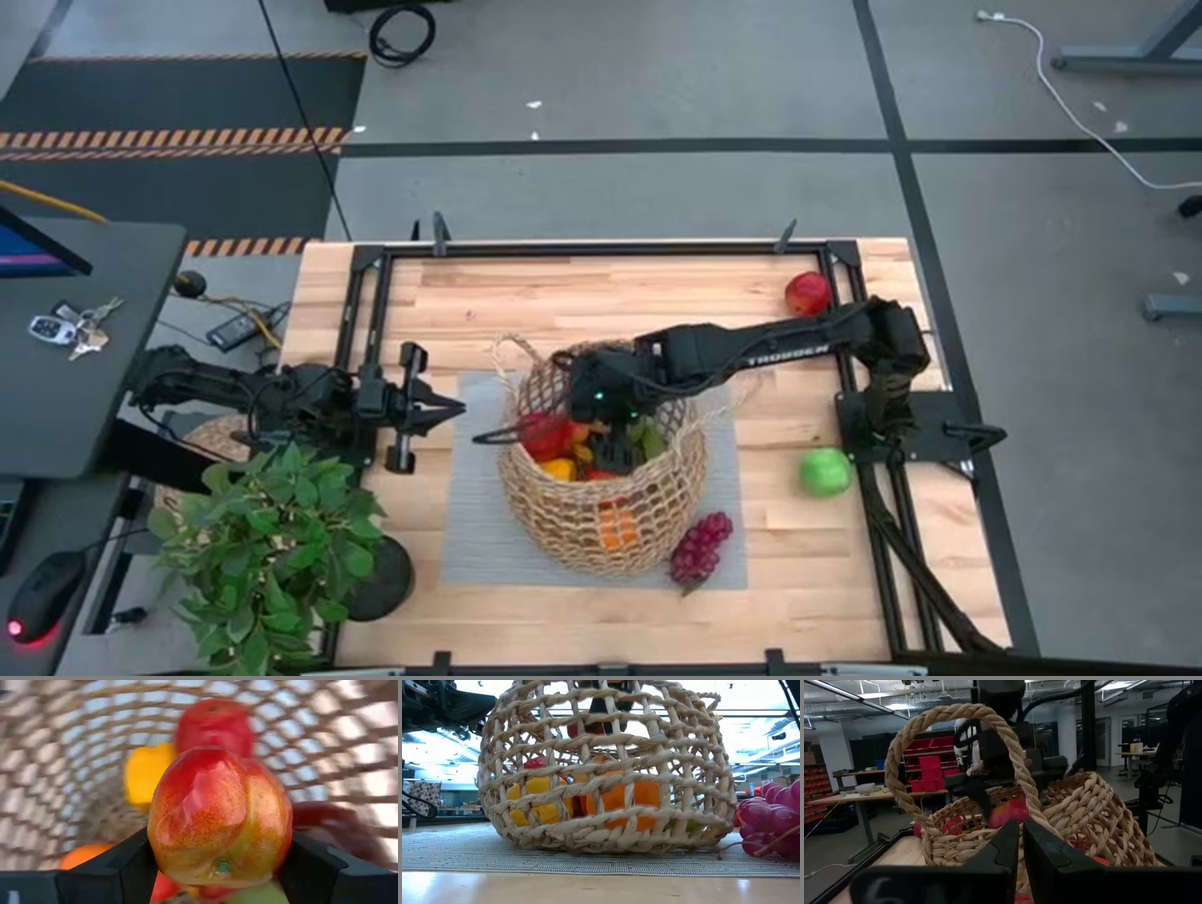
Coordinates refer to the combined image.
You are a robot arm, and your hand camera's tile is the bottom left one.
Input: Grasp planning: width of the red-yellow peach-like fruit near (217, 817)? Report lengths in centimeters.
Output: ~5.7 centimeters
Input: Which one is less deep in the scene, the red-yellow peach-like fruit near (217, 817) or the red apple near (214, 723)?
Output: The red-yellow peach-like fruit
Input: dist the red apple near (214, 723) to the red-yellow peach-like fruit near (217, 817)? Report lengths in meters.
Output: ~0.110 meters
